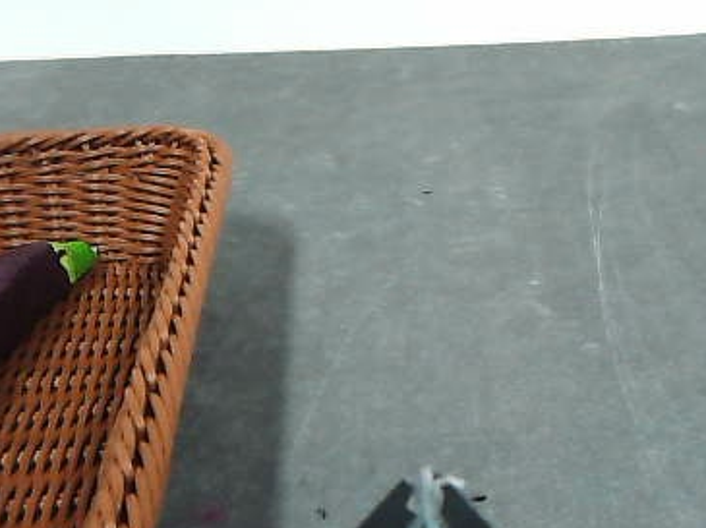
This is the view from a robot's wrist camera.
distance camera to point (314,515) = 289 mm
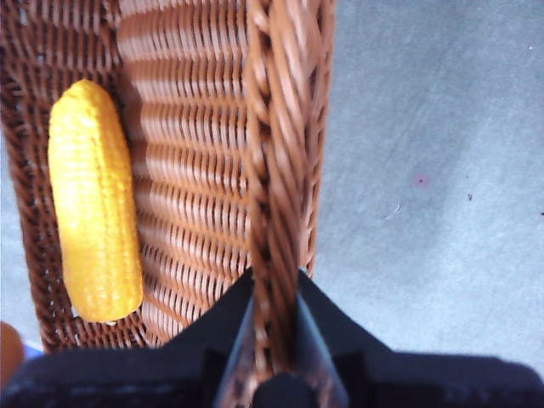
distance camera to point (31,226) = 237 mm
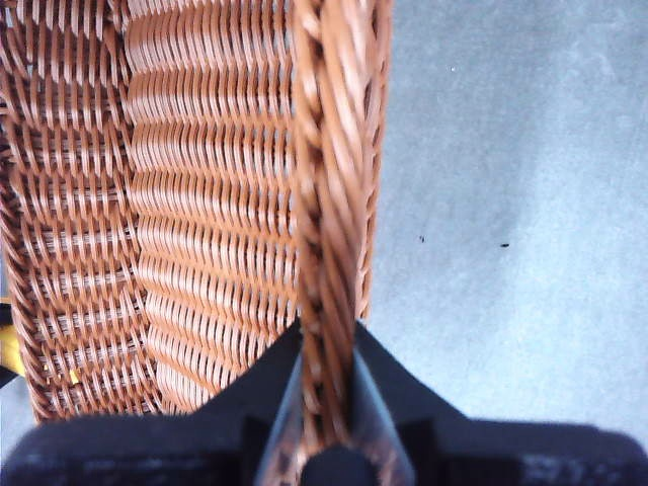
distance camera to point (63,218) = 238 mm
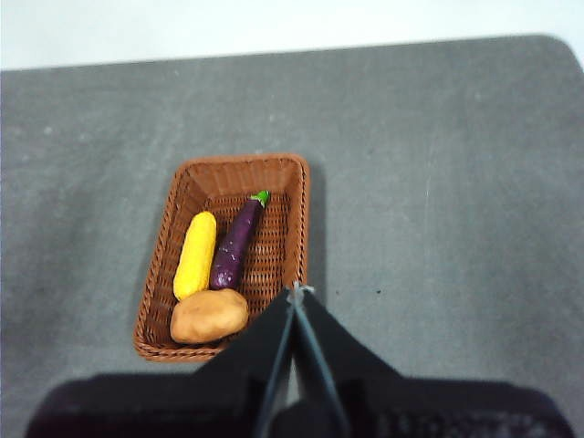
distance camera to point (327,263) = 561 mm
